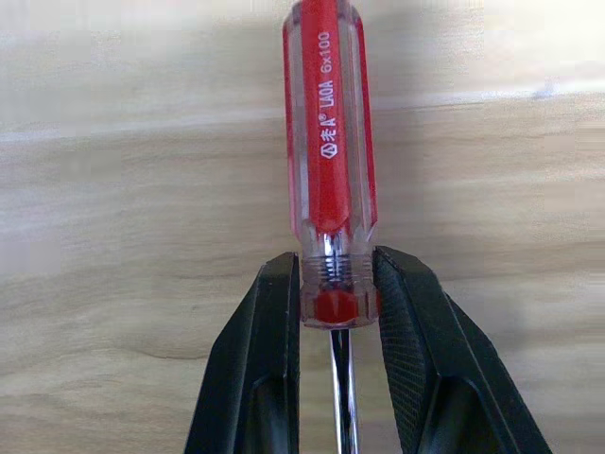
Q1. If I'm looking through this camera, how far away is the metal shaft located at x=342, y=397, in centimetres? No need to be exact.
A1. ~9 centimetres

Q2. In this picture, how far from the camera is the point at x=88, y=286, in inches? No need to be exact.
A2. ~4 inches

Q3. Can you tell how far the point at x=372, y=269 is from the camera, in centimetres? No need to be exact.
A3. ~10 centimetres

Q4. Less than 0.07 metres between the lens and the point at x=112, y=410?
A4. no

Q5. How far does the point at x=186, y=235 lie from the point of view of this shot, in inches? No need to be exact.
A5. ~4 inches

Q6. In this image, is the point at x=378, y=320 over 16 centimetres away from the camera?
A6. no

